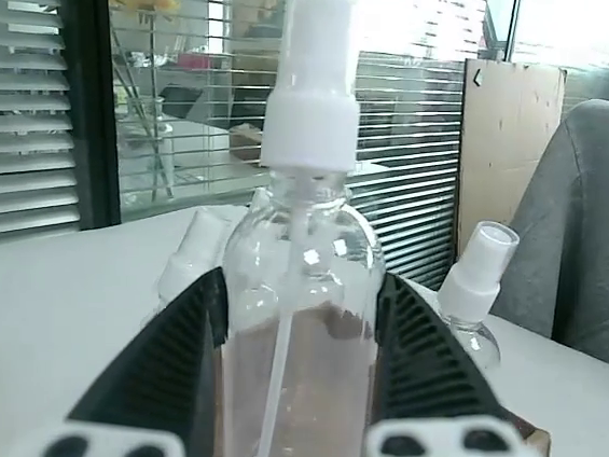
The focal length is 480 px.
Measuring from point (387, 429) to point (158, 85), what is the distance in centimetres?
67.5

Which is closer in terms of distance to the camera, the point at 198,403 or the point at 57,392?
the point at 198,403

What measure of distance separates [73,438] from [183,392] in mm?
22

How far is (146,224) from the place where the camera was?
624mm

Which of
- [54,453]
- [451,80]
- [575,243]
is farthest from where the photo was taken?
[451,80]

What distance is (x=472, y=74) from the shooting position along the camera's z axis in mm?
879

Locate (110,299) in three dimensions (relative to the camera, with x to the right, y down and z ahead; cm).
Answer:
(-17.1, 6.2, 43.0)

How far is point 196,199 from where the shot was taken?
75.9 cm

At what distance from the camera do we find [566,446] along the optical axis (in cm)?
30.1

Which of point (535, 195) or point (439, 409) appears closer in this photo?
point (439, 409)

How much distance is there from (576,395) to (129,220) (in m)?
0.566

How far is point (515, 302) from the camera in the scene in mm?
459

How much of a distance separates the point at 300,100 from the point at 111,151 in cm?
56.9

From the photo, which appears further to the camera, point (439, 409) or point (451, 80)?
point (451, 80)

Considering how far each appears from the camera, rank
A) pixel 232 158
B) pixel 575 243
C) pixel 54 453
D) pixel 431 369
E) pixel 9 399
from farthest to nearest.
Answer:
pixel 232 158 → pixel 575 243 → pixel 9 399 → pixel 431 369 → pixel 54 453

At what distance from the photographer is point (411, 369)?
96 millimetres

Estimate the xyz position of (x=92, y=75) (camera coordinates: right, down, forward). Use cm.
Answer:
(-25.2, -18.1, 57.7)

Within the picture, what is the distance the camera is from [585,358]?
397 millimetres

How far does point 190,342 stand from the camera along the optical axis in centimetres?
10.5

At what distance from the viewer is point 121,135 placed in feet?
2.141

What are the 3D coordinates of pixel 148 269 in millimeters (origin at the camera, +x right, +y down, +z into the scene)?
(-158, 42, 494)

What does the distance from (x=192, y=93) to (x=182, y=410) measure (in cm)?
68.2
